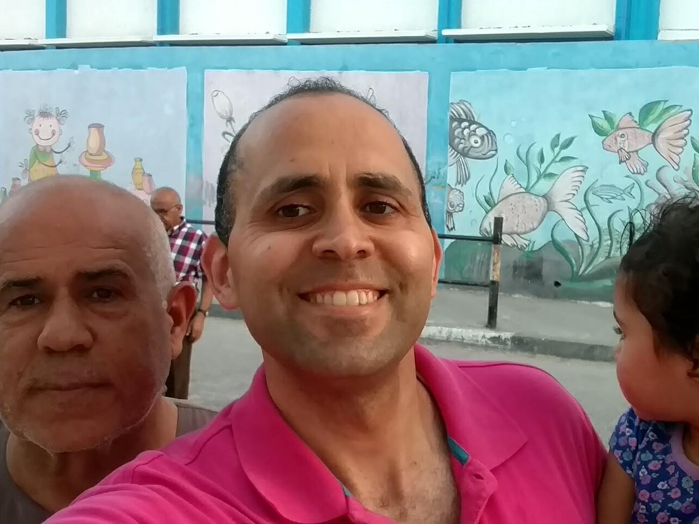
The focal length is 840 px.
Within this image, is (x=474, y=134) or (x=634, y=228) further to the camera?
(x=474, y=134)

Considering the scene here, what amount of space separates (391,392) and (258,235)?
35 cm

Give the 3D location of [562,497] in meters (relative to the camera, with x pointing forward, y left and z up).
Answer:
(1.49, -0.38, -0.42)

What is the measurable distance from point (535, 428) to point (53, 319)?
2.95 feet

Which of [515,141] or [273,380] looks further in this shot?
[515,141]

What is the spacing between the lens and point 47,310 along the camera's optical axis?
1548mm

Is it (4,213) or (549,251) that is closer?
(4,213)

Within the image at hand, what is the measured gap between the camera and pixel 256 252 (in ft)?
4.47

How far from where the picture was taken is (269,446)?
4.39ft

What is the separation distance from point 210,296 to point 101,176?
8.58 metres

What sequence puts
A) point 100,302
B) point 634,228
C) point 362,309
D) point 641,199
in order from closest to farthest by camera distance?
1. point 362,309
2. point 100,302
3. point 634,228
4. point 641,199

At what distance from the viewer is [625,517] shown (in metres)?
1.63

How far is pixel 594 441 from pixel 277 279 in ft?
2.65

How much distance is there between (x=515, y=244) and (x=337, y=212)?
10022 millimetres

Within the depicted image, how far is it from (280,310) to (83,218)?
47cm

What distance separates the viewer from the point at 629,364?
1696mm

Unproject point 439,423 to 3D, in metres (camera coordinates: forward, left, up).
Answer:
(1.59, -0.17, -0.31)

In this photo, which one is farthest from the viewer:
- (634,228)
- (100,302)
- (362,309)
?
(634,228)

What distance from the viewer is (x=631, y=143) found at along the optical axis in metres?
10.3

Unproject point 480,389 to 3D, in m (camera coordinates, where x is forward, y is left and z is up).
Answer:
(1.68, -0.26, -0.26)

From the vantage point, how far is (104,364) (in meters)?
1.54

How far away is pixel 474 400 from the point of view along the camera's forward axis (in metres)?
1.63

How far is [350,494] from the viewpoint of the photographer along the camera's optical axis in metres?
1.36
